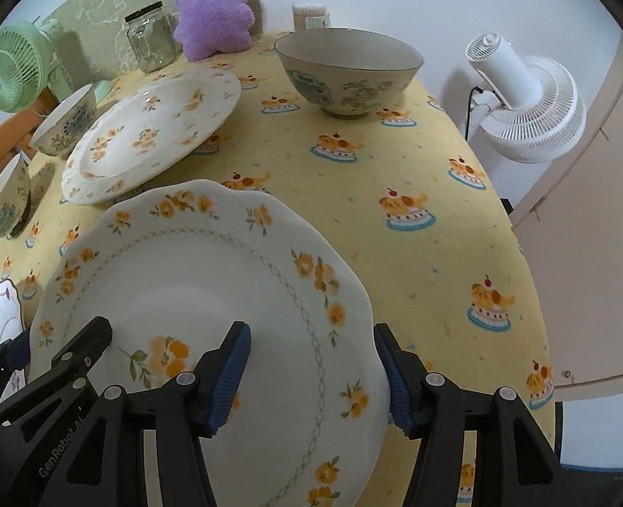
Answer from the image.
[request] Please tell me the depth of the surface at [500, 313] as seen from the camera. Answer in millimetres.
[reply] 135 millimetres
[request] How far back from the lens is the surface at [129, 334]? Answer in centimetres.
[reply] 12.0 centimetres
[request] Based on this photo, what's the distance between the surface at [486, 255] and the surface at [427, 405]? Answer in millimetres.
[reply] 133 millimetres
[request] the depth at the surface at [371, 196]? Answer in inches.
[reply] 6.9 inches
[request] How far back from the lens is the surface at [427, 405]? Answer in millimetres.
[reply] 66 millimetres
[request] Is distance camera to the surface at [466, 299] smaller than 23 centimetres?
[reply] yes
